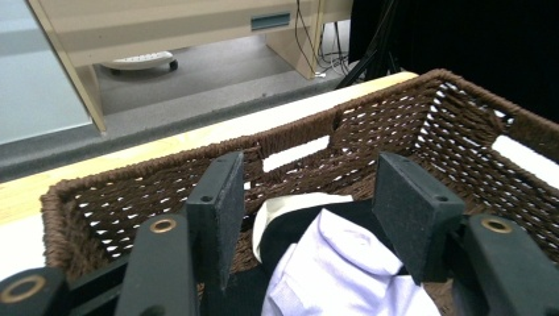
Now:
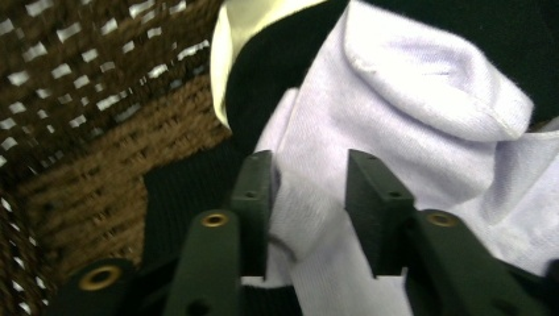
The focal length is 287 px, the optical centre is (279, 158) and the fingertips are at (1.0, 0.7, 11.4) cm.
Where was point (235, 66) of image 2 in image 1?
[266, 229]
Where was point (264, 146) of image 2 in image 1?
[277, 270]
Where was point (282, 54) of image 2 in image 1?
[289, 227]
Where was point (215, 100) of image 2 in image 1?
[254, 245]
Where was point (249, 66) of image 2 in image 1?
[274, 230]
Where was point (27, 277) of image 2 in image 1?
out of view
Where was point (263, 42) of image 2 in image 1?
[281, 220]
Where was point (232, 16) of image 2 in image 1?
[268, 206]
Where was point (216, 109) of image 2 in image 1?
[254, 250]
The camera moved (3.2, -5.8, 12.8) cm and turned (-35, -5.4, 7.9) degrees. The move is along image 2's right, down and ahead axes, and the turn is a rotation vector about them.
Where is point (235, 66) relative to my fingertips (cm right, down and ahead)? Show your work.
Match in image 1: (266, 229)
Lens distortion: small
Without the rotation = (266, 229) rotated by (35, 5.4, -7.9) degrees = (291, 47)
Disparity in x = 291 - 235 = 56 px
Pixels from centre = 291 - 279 = 12 px
Depth = (focal length · move right - pixels from centre · move ahead) / disparity = (287 · 3.2 - 12 · 12.8) / 56 = (918.4 - 153.6) / 56 = 764.8 / 56 = 13.7 cm
Right of the camera = (x - centre x) · depth / focal length = (235 - 279) · 13.7 / 287 = -2.1 cm
Down from the camera = (y - centre y) · depth / focal length = (66 - 158) · 13.7 / 287 = -4.4 cm
From the fingertips = (right, down, depth) - fingertips = (-2.1, -4.4, 13.7) - (1.0, 0.7, 11.4) = (-3.1, -5.1, 2.3) cm
Between the fingers? no
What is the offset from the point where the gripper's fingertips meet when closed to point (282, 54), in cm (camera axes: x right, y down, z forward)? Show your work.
Match in image 1: (289, 227)
Lens distortion: small
Without the rotation = (289, 227) rotated by (35, 5.4, -7.9) degrees = (315, 41)
Disparity in x = 315 - 282 = 33 px
Pixels from centre = 315 - 279 = 36 px
Depth = (focal length · move right - pixels from centre · move ahead) / disparity = (287 · 3.2 - 36 · 12.8) / 33 = (918.4 - 460.8) / 33 = 457.6 / 33 = 13.9 cm
Right of the camera = (x - centre x) · depth / focal length = (282 - 279) · 13.9 / 287 = 0.1 cm
Down from the camera = (y - centre y) · depth / focal length = (54 - 158) · 13.9 / 287 = -5.0 cm
From the fingertips = (right, down, depth) - fingertips = (0.1, -5.0, 13.9) - (1.0, 0.7, 11.4) = (-0.9, -5.7, 2.5) cm
Between the fingers? no
